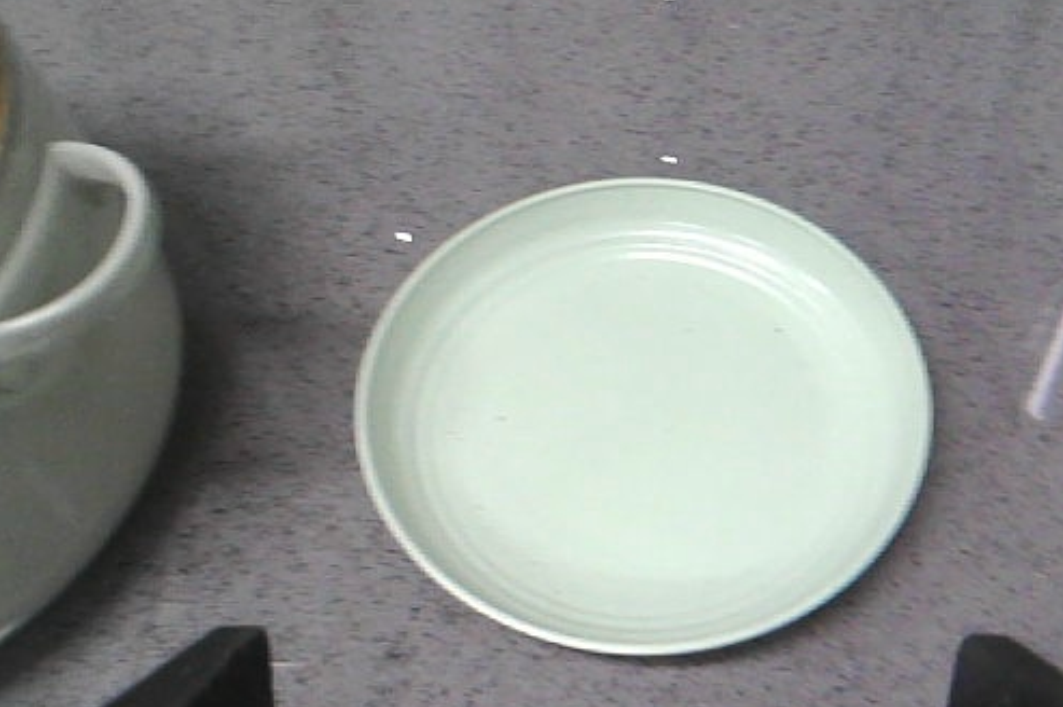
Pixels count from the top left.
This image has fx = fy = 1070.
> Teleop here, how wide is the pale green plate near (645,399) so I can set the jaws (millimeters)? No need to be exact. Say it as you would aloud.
one hundred ninety-three millimetres
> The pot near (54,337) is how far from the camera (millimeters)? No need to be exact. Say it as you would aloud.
two hundred seventy-six millimetres
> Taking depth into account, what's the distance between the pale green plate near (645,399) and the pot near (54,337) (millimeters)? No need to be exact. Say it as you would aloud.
one hundred ninety-two millimetres
